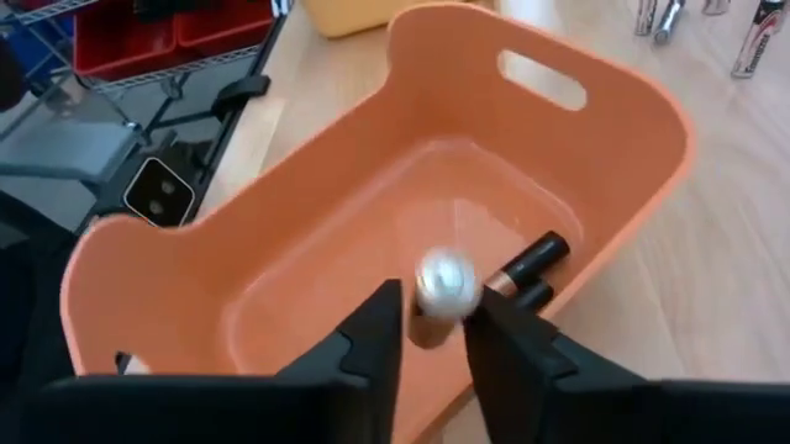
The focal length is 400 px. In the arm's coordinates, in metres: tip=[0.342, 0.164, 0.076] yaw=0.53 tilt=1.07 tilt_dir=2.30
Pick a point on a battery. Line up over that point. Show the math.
Battery: pixel (444, 283)
Spot straight below the gripper: (487, 382)
Gap right in the image ≈ 0.008 m (measured in the arm's xy plane; from this camera angle, the point appears left of the landing spot)
Gap up in the image ≈ -0.012 m (measured in the arm's xy plane; from this camera angle, the point appears above the landing spot)
Image right, in the arm's axes = (cos(yaw), sin(yaw)) = (cos(0.53), sin(0.53)) = (0.863, 0.506)
Image up, in the arm's axes = (-sin(yaw), cos(yaw)) = (-0.506, 0.863)
Move = gap right × image right + gap up × image up = 0.008 × (0.863, 0.506) + (-0.012) × (-0.506, 0.863) = (0.013, -0.006) m
New position = tip + move = (0.342, 0.164) + (0.013, -0.006) = (0.355, 0.158) m
Distance to move = √(0.013² + (-0.006)²) = 0.014 m
Lined up already (within 0.02 m)? 0.014 < 0.02, so yes
